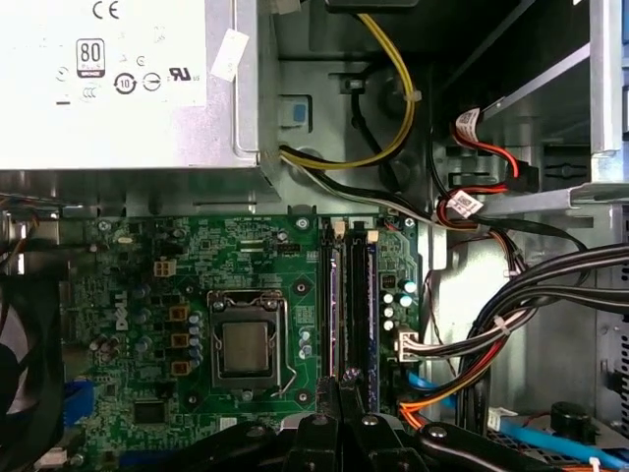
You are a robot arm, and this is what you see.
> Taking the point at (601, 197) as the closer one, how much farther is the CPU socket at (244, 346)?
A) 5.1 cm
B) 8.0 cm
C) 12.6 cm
C
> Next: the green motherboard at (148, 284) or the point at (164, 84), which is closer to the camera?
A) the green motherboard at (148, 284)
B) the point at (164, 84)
B
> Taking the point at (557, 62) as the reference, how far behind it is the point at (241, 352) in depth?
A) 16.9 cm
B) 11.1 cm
B
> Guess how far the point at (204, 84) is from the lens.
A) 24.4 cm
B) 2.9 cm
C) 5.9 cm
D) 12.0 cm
D
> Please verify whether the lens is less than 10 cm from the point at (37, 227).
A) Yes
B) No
B
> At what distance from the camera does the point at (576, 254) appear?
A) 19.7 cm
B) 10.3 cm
A
